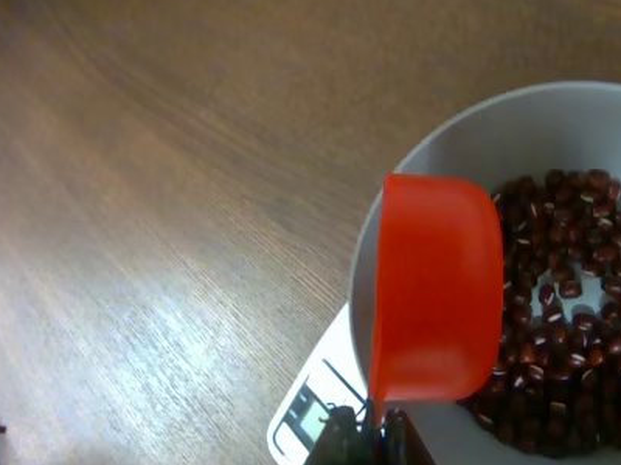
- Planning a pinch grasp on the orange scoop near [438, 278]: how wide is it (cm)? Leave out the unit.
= 2.7
